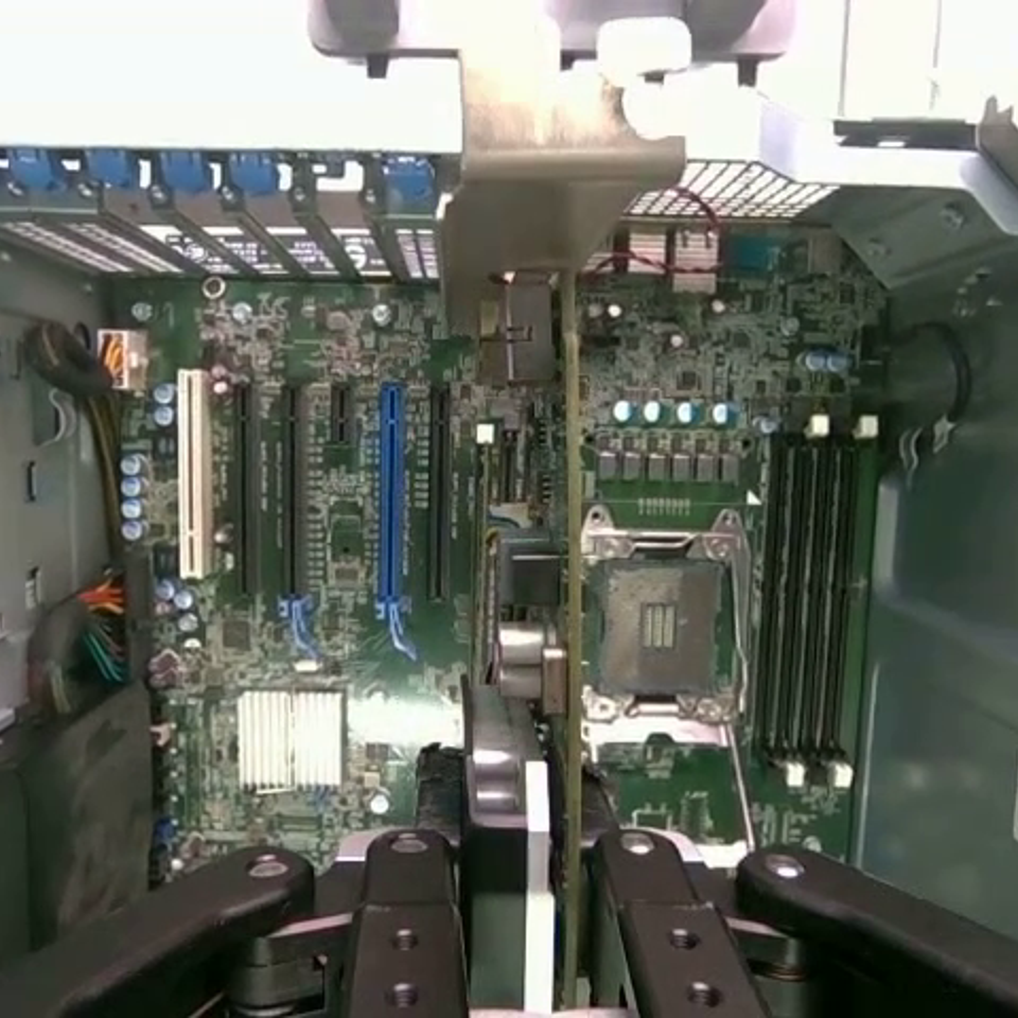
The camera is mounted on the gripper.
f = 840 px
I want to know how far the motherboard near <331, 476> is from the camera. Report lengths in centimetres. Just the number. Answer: 35.3
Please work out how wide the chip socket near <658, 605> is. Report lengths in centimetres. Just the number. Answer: 4.8
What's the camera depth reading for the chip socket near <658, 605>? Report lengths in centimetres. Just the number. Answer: 35.8
